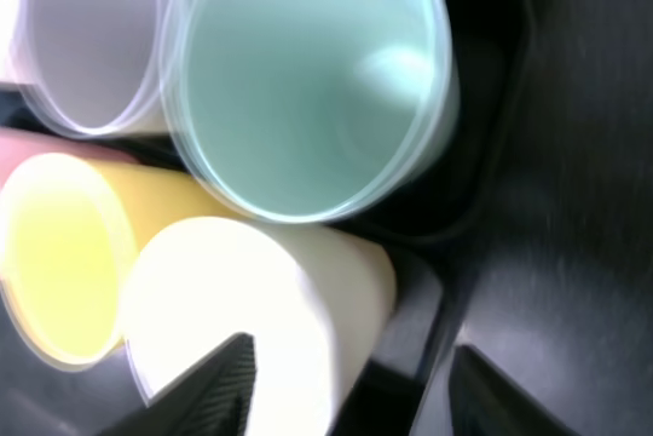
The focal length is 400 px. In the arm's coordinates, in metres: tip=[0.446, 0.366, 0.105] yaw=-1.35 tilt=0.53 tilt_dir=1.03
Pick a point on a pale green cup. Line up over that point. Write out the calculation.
Pale green cup: pixel (346, 125)
Spot straight below the gripper: (429, 277)
Error right in the image ≈ -0.034 m
Error up in the image ≈ 0.064 m
Image right, in the arm's axes = (cos(yaw), sin(yaw)) = (cos(-1.35), sin(-1.35)) = (0.219, -0.976)
Image up, in the arm's axes = (-sin(yaw), cos(yaw)) = (0.976, 0.219)
Move = error right * image right + error up * image up = -0.034 * (0.219, -0.976) + 0.064 * (0.976, 0.219) = (0.055, 0.047) m
Target = tip + move = (0.446, 0.366) + (0.055, 0.047) = (0.501, 0.413) m
Length of the move = sqrt(0.055^2 + 0.047^2) = 0.072 m
Lined up already (within 0.02 m)? 0.072 >= 0.02, so no
